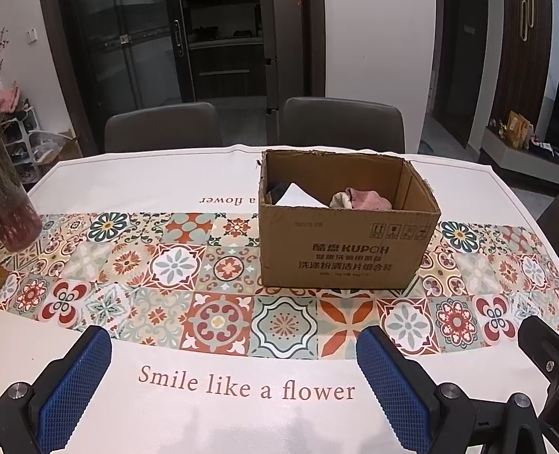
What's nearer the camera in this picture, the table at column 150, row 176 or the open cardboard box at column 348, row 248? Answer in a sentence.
The nearer to the camera, of the table at column 150, row 176 and the open cardboard box at column 348, row 248, is the open cardboard box.
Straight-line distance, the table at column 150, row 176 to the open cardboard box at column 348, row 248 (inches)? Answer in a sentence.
As the crow flies, the table at column 150, row 176 to the open cardboard box at column 348, row 248 is 21.5 in.
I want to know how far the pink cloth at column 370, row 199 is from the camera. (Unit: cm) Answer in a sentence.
Measured from the camera, the pink cloth at column 370, row 199 is 43.7 cm away.
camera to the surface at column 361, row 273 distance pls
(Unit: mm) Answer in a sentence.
The estimated depth of the surface at column 361, row 273 from the camera is 415 mm.
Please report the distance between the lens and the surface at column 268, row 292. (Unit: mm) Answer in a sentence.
The estimated depth of the surface at column 268, row 292 from the camera is 439 mm.
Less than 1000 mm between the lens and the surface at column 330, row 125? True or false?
true
